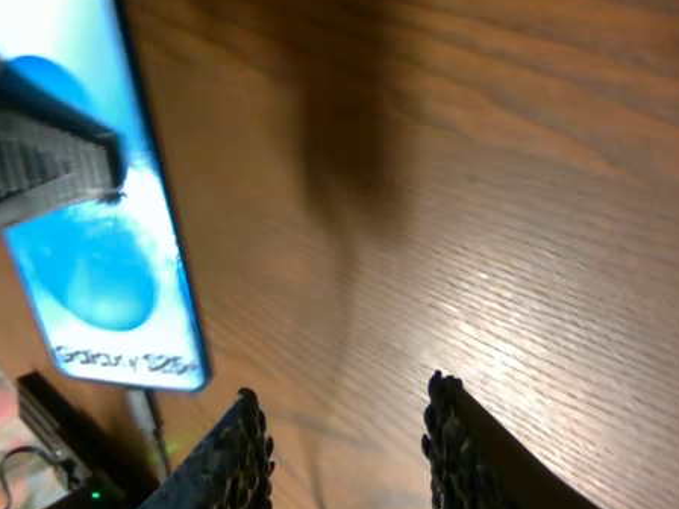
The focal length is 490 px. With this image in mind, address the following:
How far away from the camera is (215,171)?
0.311 metres

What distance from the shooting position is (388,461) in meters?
0.279

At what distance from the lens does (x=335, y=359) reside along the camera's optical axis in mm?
286

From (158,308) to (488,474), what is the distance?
0.469 ft

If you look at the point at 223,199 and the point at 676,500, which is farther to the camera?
the point at 223,199

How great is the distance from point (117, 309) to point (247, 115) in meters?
0.146

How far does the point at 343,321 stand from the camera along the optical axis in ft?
0.905

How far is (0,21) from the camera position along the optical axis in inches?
5.85

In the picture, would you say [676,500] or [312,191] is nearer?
[676,500]

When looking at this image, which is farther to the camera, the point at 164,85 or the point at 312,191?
the point at 164,85

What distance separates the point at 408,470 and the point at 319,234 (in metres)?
0.140

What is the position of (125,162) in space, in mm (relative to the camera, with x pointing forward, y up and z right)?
(156, 29, -69)

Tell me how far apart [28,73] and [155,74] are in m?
0.184

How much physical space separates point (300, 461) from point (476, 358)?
6.07 inches

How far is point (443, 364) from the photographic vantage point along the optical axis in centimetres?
24.4

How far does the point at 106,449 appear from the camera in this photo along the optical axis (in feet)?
1.620

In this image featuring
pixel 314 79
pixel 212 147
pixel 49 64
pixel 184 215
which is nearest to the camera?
pixel 49 64

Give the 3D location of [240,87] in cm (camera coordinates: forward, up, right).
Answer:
(28.3, 9.7, -5.8)

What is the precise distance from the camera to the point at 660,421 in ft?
0.633

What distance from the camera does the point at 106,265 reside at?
0.176m

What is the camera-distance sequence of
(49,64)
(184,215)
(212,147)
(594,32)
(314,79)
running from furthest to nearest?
(184,215) > (212,147) > (314,79) > (594,32) > (49,64)

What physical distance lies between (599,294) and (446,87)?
107 millimetres

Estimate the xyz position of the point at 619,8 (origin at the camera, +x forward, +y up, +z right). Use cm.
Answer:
(17.1, 8.6, 9.8)
